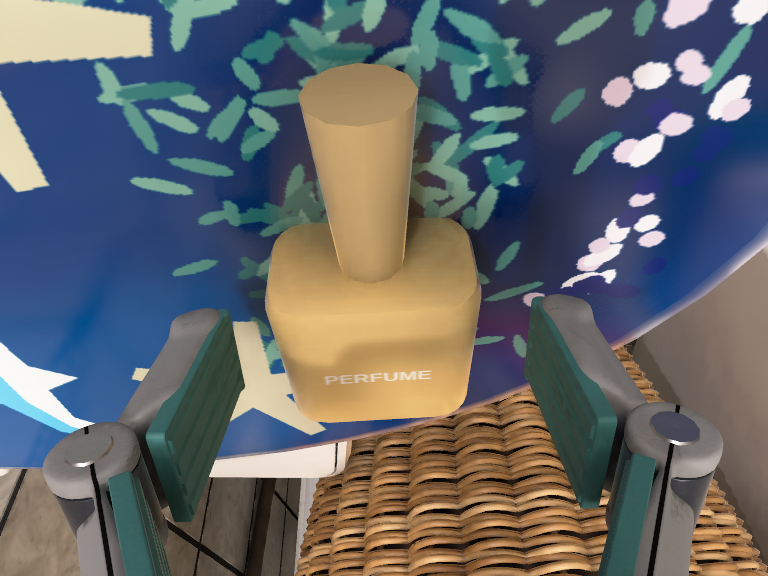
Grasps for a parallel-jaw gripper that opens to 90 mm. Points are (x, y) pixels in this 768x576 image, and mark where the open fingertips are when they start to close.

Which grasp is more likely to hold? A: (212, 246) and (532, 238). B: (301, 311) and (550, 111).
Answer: A

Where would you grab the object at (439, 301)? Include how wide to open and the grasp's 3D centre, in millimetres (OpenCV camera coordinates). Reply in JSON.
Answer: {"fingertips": [[229, 253], [517, 241]], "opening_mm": 74, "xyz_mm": [-3, -10, 141]}

